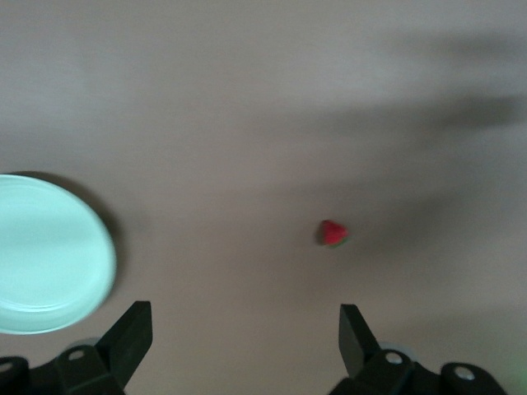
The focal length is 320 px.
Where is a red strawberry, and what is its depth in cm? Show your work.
Position in the image: (333, 234)
Edge pixels: (320, 233), (347, 233)
Apparent size = 347 − 320 = 27 px
Real size ≈ 3.7 cm
Distance = focal length × real size ÷ apparent size = 320 × 3.7 ÷ 27 = 43.9 cm
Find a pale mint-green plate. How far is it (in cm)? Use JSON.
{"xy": [58, 254], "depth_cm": 38.2}
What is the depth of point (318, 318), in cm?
47.6
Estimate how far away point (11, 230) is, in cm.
36.7
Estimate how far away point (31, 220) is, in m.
0.37
